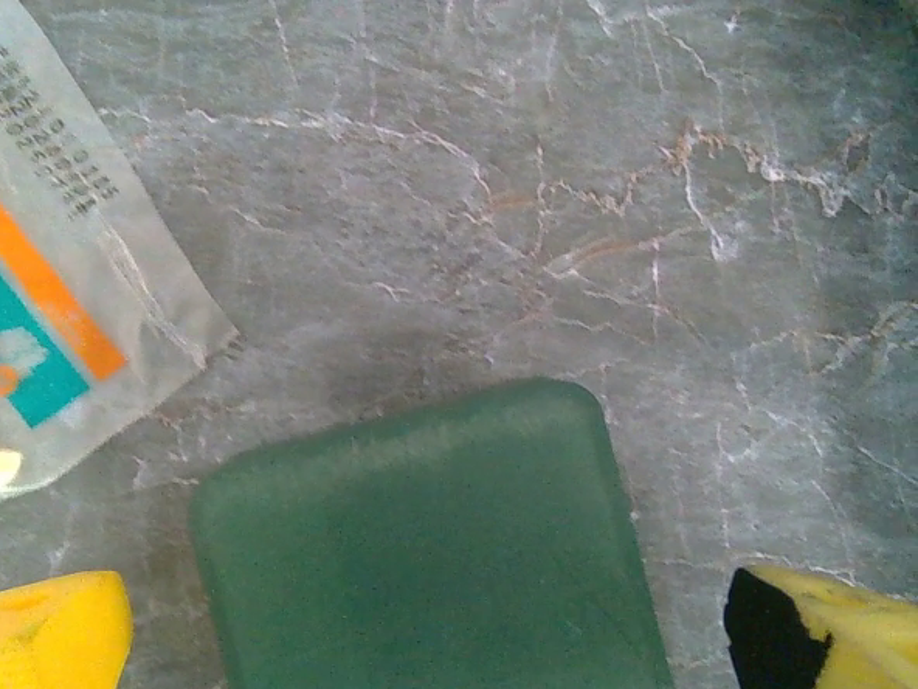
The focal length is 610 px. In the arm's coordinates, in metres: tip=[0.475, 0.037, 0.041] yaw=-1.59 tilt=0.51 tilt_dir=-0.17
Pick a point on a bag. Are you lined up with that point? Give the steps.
Bag: pixel (72, 317)
Spot straight below the gripper: (417, 581)
Error right in the image ~ -0.066 m
Error up in the image ~ 0.048 m
Image right, in the arm's axes = (cos(yaw), sin(yaw)) = (cos(-1.59), sin(-1.59)) = (-0.019, -1.000)
Image up, in the arm's axes = (-sin(yaw), cos(yaw)) = (1.000, -0.019)
Move = error right * image right + error up * image up = -0.066 * (-0.019, -1.000) + 0.048 * (1.000, -0.019) = (0.049, 0.065) m
New position = tip + move = (0.475, 0.037) + (0.049, 0.065) = (0.524, 0.102) m
Distance to move = sqrt(0.049**2 + 0.065**2) = 0.081 m
Lined up (within 0.02 m)? 0.081 >= 0.02, so no
